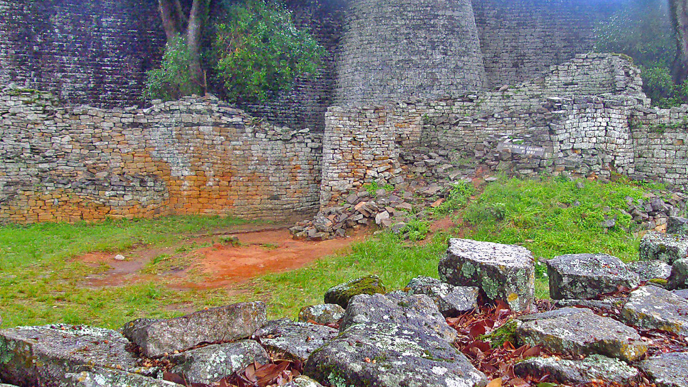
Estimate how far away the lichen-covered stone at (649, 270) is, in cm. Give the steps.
Opposite edges: (628, 267), (671, 265)
Actual size: about 36.6 cm
Apparent size = sqrt((671 - 628)^2 + (267 - 265)^2) = 43 px
Focal length: about 530 px
Depth = focal length * actual size / apparent size = 530 * 36.6 / 43 = 451.1 cm
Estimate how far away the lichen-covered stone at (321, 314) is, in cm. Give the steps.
Opposite edges: (300, 310), (343, 316)
Actual size: about 30.1 cm
Apparent size = sqrt((343 - 300)^2 + (316 - 310)^2) = 43 px
Depth = focal length * actual size / apparent size = 530 * 30.1 / 43 = 371.0 cm
